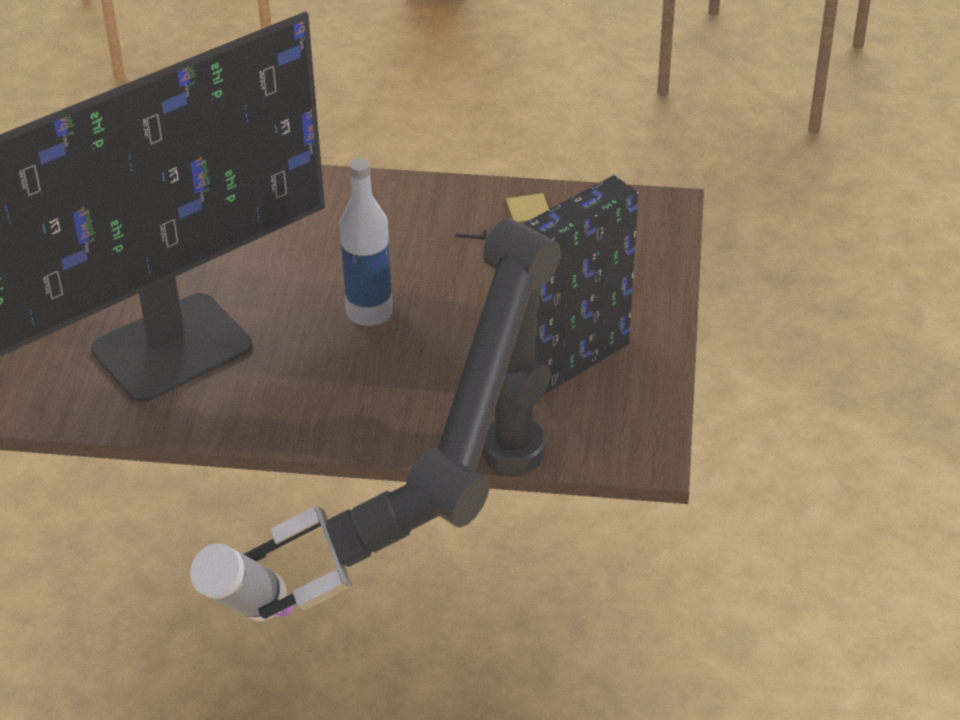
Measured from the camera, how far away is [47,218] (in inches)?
108.07

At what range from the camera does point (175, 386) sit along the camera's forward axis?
298.7cm

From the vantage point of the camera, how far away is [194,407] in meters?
2.962

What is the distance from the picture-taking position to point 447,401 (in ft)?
9.729

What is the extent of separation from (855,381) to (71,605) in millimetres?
1625

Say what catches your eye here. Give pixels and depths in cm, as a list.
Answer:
- monitor [158, 202]: 285.8 cm
- tile [526, 207]: 329.5 cm

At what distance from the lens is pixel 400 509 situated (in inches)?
94.76

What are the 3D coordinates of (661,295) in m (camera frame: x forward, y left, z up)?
(3.139, -0.299, 0.106)

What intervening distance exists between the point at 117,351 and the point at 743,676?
1.237 m

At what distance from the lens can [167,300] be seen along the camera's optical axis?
300.0 centimetres

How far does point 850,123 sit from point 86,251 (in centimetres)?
228.8

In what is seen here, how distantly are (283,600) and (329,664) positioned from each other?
0.990m

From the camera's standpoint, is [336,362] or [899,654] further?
[899,654]

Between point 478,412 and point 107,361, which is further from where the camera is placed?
point 107,361

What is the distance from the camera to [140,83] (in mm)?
2710

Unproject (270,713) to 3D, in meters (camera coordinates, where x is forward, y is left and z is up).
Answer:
(3.323, 0.365, -0.617)

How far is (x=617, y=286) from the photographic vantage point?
2.940 m

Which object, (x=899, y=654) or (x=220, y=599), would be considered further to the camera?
(x=899, y=654)
